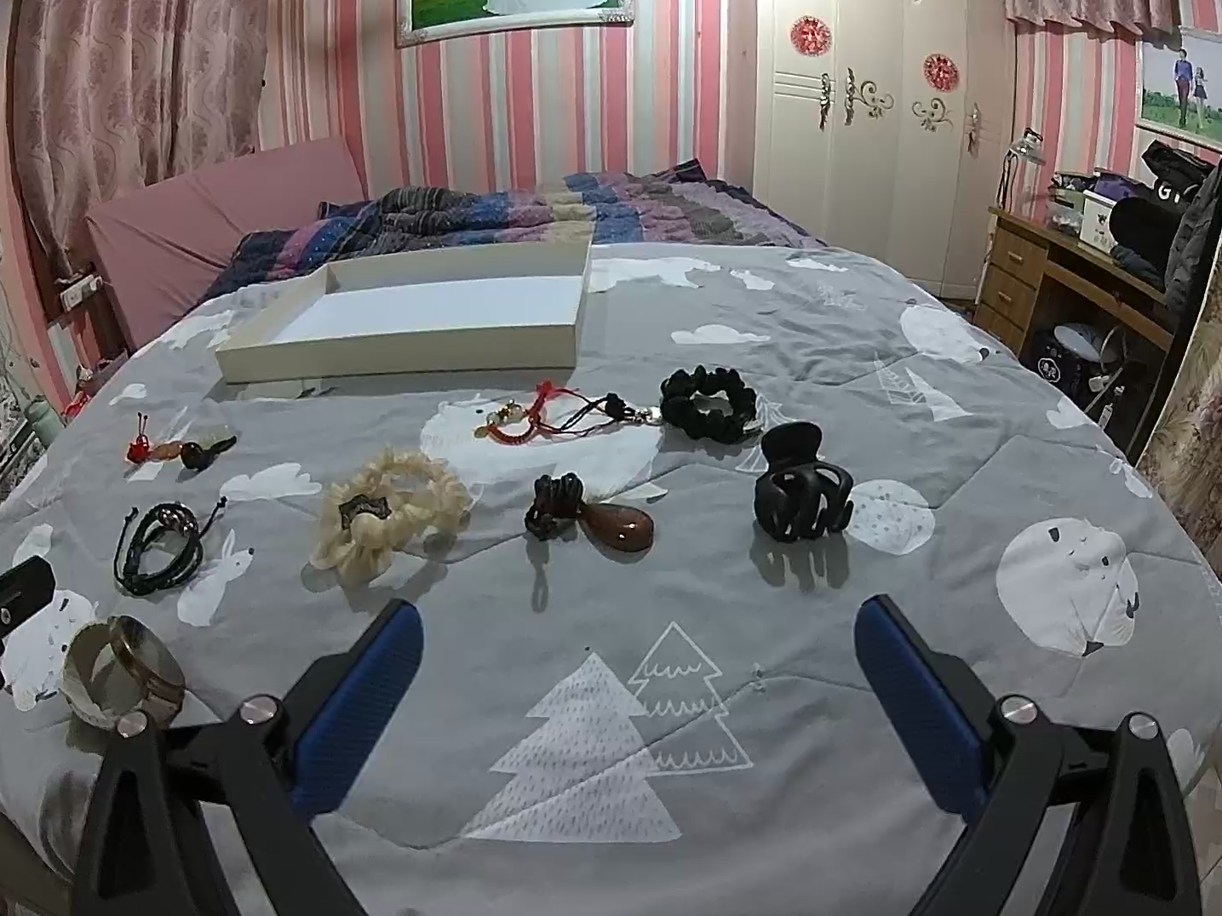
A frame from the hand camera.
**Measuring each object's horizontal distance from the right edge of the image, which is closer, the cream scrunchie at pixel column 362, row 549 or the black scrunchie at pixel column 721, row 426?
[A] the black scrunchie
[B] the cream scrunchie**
[A] the black scrunchie

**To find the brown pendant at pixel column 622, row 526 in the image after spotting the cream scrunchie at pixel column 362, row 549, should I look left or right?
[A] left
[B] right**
[B] right

